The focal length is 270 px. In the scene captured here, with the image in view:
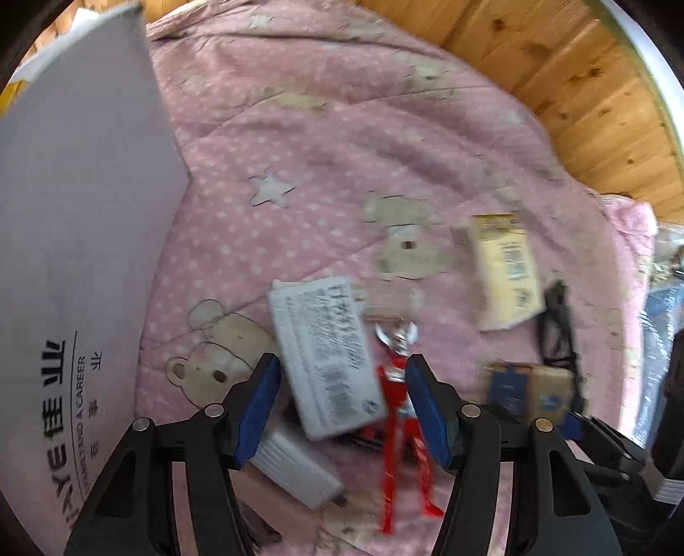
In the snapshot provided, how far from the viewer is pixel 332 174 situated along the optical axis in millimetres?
155

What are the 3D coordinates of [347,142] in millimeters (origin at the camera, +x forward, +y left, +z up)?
(158, -3, 89)

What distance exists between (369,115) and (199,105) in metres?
0.12

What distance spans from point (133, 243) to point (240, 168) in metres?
0.08

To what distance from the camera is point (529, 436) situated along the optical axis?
5.6cm

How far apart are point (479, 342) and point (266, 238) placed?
0.488ft

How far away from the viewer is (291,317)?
11.2cm

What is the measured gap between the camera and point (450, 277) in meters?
0.16

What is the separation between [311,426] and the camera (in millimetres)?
101

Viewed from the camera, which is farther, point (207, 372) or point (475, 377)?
point (475, 377)

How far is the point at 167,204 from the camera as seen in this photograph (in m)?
0.12

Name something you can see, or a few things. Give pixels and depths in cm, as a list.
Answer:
- white box [327, 358]: 11.0 cm

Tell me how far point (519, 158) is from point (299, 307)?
0.827 feet

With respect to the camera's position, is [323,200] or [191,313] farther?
[323,200]

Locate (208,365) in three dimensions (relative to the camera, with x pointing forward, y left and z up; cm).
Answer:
(11.8, 6.9, -4.4)

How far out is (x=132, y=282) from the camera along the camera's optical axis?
3.97 inches

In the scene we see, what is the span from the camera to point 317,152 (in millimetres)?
154

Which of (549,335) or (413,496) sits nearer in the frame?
(413,496)
